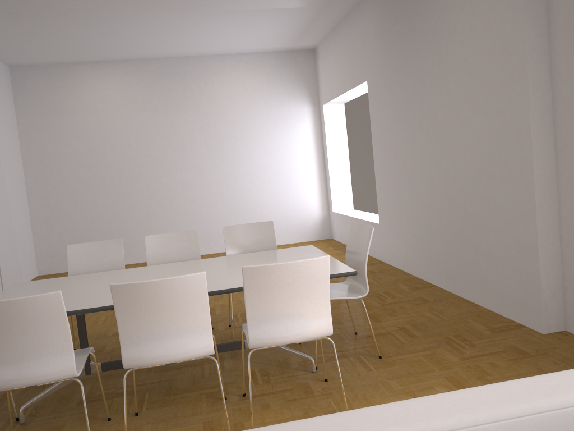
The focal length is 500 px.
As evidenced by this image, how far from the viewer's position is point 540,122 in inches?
141

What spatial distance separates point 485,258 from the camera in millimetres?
4339

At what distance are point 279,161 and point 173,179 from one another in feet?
6.34

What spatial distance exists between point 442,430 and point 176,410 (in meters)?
2.39

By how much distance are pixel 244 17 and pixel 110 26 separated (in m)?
1.79

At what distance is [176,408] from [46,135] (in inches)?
263

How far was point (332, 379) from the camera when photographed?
328 centimetres

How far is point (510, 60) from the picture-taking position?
3.70 metres

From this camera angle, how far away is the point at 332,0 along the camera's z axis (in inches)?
254

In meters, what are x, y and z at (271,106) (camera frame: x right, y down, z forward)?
(-0.29, -1.78, 8.99)

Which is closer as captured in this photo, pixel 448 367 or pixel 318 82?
pixel 448 367

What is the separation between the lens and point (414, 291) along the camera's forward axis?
5.18 meters

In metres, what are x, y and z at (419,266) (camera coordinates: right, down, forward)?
(1.51, 0.70, 5.68)

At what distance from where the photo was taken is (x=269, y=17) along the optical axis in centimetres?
692

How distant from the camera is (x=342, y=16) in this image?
23.7 ft

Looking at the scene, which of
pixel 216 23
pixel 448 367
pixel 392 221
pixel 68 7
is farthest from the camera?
pixel 216 23

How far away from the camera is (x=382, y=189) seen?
21.5 feet

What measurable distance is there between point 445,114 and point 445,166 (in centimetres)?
50

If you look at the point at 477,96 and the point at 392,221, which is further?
the point at 392,221

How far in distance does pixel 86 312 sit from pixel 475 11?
12.1ft

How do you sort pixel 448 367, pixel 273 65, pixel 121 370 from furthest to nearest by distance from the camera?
pixel 273 65 → pixel 121 370 → pixel 448 367

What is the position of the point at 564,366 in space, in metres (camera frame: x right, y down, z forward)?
(1.75, 1.01, 3.13)

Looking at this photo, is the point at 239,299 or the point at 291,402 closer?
the point at 291,402
